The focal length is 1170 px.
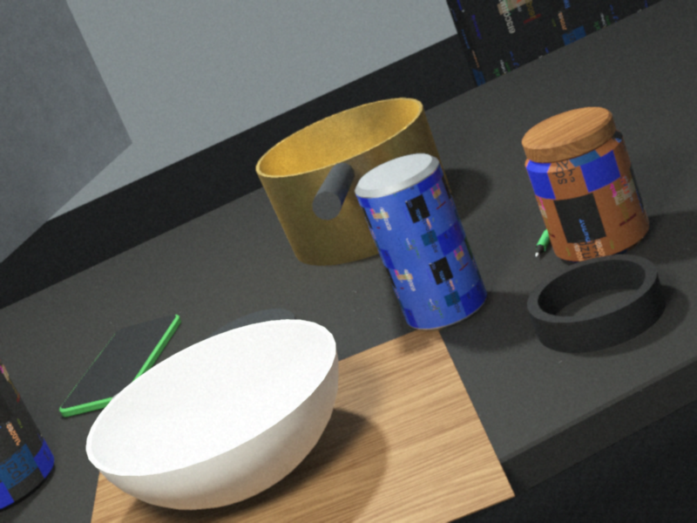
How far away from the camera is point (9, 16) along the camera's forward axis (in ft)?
17.46

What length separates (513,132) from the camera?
1243 mm

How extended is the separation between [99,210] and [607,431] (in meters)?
4.53

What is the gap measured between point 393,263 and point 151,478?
25.5cm

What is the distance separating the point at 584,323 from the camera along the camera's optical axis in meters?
0.77

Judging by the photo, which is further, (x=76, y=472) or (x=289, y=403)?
(x=76, y=472)

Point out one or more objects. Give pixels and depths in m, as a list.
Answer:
- phone [120, 364]: 1.042 m
- can [422, 242]: 0.855 m

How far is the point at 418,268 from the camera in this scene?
2.832 ft

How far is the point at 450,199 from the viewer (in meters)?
0.87

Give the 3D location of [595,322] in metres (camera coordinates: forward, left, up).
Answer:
(0.768, -0.162, -0.040)

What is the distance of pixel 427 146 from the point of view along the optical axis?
1089 mm

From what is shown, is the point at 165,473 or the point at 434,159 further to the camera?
the point at 434,159

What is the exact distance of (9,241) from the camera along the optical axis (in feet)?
16.30

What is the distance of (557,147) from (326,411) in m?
0.27

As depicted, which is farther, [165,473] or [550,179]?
[550,179]

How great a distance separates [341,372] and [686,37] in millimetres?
669

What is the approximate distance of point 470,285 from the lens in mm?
879

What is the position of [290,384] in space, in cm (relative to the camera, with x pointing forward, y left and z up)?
(84.8, 4.2, -8.9)
